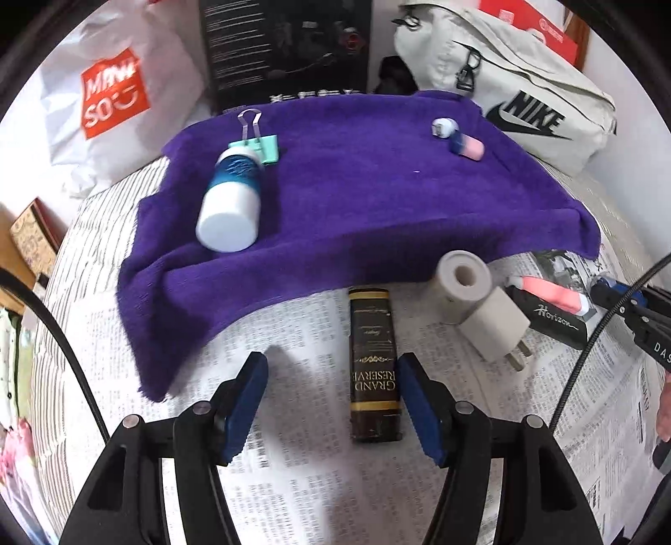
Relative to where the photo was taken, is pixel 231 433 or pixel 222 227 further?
pixel 222 227

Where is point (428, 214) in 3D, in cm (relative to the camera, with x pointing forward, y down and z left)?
(16.8, -5.4, -6.9)

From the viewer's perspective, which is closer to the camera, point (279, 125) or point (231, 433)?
point (231, 433)

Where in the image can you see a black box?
[289, 46]

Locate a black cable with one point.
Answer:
[62, 344]

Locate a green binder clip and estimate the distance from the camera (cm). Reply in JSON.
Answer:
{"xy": [256, 143], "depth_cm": 18.9}

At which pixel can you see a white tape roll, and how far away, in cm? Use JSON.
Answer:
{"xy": [461, 279], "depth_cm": 11.8}

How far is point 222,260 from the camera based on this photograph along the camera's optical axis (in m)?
0.108

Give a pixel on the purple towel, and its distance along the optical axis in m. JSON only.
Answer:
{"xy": [357, 197], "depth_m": 0.175}

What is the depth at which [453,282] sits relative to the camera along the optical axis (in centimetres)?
11.2

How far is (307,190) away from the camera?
0.179 m

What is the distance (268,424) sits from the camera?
0.108 m

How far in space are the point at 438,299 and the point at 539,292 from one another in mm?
85

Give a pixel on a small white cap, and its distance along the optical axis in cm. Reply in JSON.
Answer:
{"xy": [443, 126], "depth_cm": 22.0}

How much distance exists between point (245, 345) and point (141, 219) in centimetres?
10.1

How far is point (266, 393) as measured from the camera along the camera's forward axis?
116 millimetres

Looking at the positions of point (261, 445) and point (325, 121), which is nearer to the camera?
point (261, 445)

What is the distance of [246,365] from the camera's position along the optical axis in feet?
0.332

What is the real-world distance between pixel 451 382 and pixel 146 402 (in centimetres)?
16.7

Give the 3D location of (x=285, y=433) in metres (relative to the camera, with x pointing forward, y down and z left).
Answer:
(0.106, 0.066, 0.021)

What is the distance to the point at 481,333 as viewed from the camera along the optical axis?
112 mm

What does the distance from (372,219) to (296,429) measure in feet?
0.435

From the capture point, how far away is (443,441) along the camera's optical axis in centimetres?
6.1
